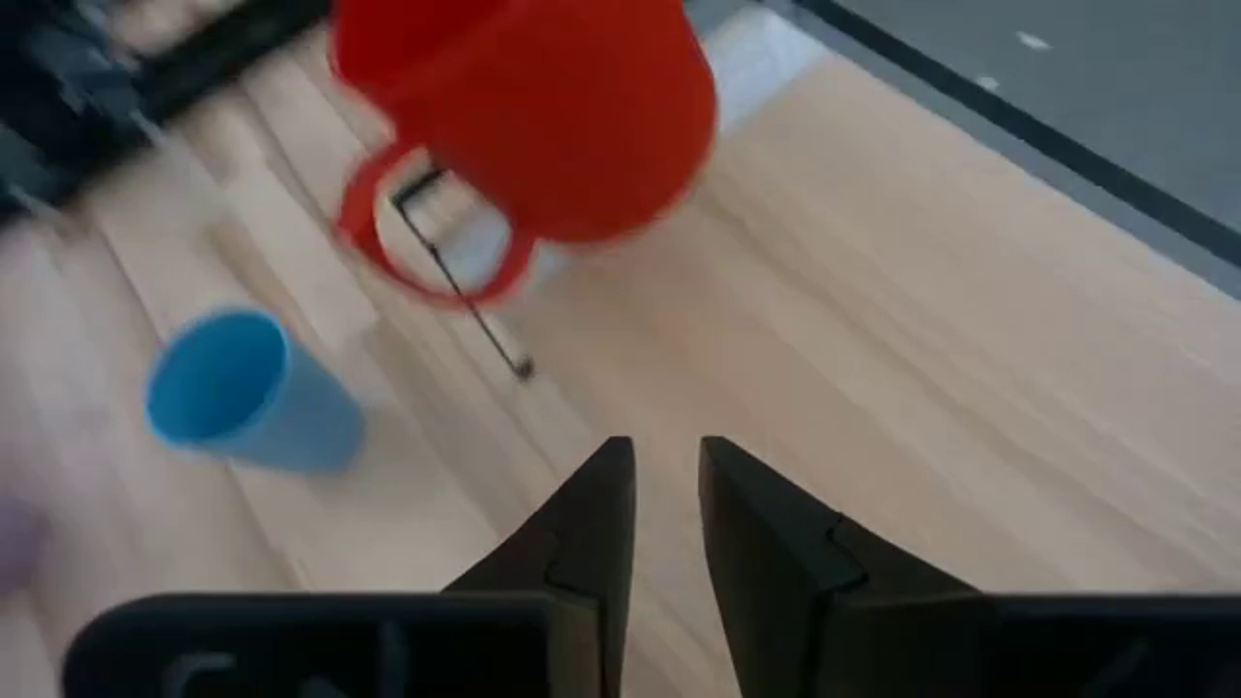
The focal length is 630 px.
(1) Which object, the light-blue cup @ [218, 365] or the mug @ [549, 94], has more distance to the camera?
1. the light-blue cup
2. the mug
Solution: 1
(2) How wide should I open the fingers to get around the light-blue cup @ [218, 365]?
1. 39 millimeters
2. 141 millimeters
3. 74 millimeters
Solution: 3
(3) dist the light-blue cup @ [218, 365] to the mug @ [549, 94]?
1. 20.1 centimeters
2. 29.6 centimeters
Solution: 2
